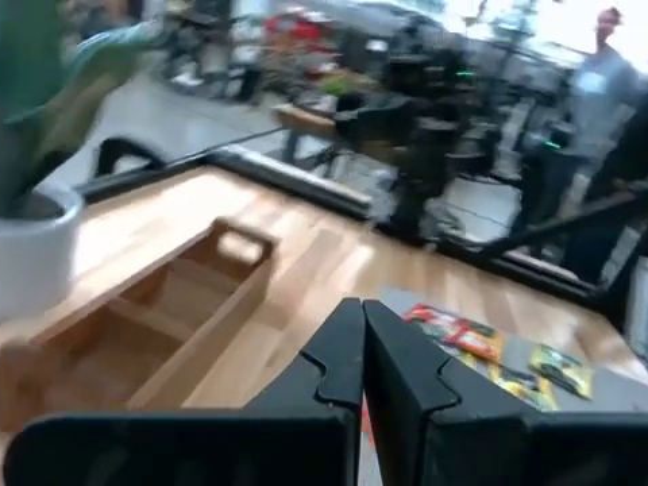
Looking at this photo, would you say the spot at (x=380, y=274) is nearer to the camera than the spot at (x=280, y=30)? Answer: yes
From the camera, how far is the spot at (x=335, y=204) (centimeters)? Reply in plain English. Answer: 76.2 cm, roughly.
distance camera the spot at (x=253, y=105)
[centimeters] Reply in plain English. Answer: Its depth is about 484.2 cm.
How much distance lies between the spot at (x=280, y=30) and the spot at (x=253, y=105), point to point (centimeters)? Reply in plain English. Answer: Roughly 82.5 cm in a straight line.
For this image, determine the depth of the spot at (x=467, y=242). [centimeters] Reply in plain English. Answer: Estimated at 75.2 cm.
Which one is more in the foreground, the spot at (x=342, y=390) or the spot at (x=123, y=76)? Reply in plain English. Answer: The closer one is the spot at (x=342, y=390).
